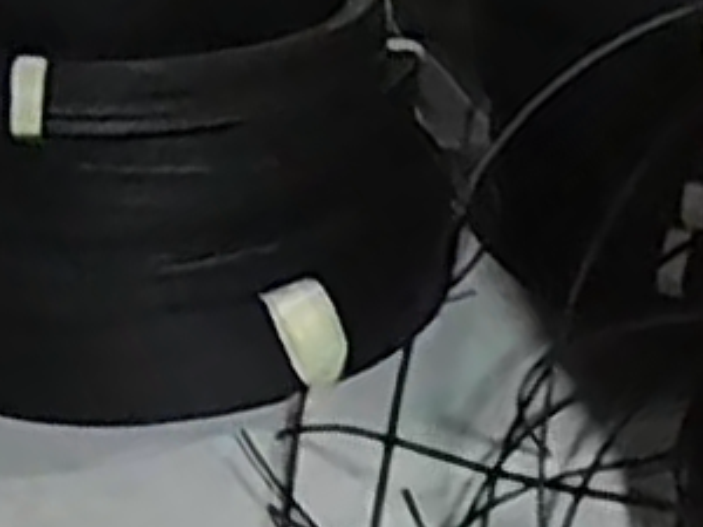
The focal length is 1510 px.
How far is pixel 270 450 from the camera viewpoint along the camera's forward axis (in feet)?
2.253

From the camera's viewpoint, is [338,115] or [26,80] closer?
[26,80]

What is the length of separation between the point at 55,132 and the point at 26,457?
0.156m

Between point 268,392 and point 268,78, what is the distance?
15.6 centimetres

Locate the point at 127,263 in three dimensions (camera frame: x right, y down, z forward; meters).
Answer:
(-0.096, 0.000, 0.645)

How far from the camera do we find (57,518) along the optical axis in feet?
2.090

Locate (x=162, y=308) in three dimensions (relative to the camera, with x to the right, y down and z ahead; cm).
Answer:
(-8.4, 2.0, 67.0)

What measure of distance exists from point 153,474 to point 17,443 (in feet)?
0.218

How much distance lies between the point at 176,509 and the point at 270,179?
149 millimetres

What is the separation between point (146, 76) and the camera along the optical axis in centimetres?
62.2

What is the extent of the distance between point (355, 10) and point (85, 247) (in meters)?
0.171

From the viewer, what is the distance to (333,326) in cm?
69.9

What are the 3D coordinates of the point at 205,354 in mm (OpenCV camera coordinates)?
(-68, 42, 695)

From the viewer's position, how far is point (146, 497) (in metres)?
0.653

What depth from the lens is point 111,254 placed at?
2.113 feet

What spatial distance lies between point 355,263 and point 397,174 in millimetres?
47

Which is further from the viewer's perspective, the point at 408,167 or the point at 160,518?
the point at 408,167

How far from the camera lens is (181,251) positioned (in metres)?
0.644

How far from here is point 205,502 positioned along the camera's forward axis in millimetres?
653

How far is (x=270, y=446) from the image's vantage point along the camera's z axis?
27.14 inches

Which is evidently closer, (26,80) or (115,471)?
(26,80)
